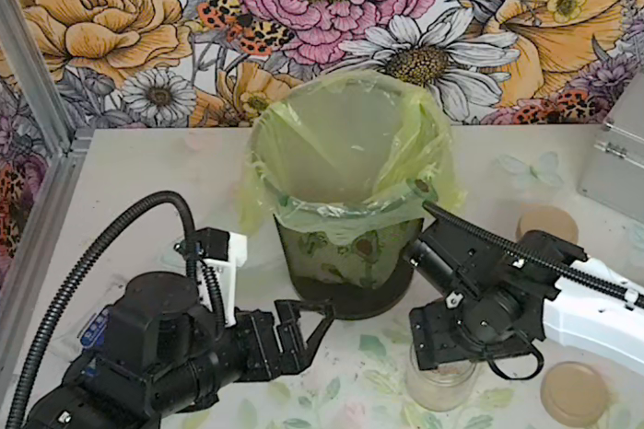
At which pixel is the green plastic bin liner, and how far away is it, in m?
(351, 157), 0.941 m
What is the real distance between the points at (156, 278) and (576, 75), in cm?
86.1
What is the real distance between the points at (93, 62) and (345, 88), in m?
0.50
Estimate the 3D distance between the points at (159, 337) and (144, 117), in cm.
80.7
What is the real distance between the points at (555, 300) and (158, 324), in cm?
30.7
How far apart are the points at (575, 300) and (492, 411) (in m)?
0.42
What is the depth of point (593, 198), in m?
1.15
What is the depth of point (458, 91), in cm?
122.1
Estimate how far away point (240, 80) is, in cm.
119.7
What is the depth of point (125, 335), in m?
0.53
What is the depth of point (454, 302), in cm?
75.7
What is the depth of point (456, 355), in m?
0.73
